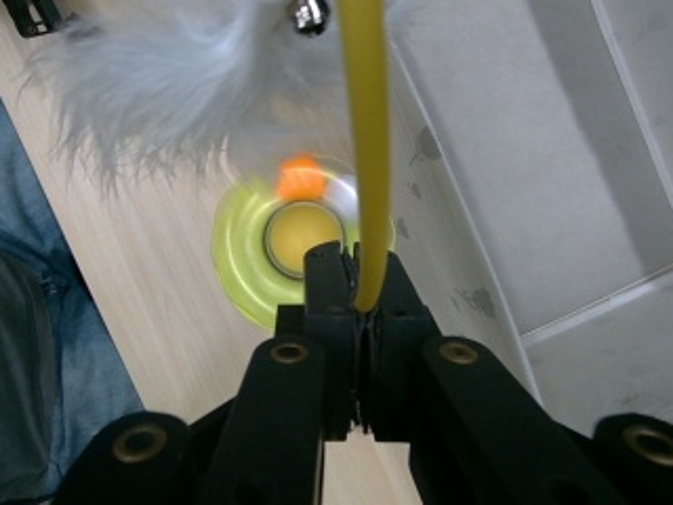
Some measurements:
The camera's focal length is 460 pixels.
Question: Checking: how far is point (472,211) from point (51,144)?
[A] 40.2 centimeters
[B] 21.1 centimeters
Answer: [A]

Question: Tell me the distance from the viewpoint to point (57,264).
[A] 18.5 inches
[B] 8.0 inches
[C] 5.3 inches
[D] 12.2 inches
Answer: [A]

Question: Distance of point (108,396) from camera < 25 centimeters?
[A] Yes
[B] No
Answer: [B]

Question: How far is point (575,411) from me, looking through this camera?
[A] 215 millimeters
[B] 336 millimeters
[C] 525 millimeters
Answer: [B]

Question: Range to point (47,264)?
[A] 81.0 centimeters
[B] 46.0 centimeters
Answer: [B]

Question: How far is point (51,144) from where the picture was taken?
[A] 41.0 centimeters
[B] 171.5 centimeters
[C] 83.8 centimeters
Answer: [A]

